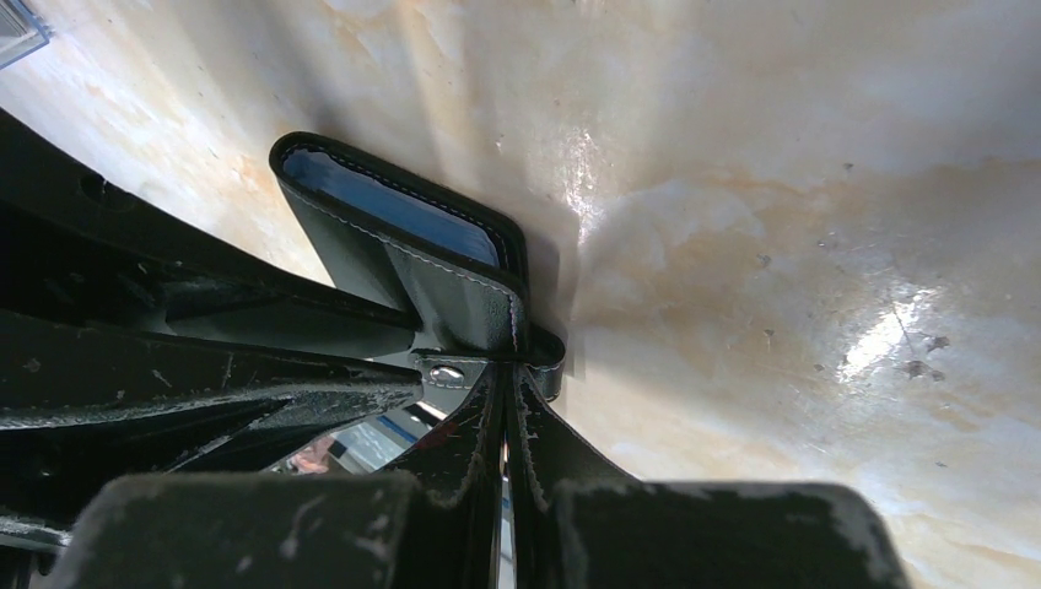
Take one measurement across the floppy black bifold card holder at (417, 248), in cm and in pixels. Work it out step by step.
Real size ≈ 9.6 cm
Opposite edges: (323, 136), (550, 398)
Apparent size = √((550 − 323)² + (398 − 136)²) = 347 px
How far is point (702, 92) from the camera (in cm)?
6.9
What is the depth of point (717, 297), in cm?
9.7
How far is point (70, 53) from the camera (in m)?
0.216
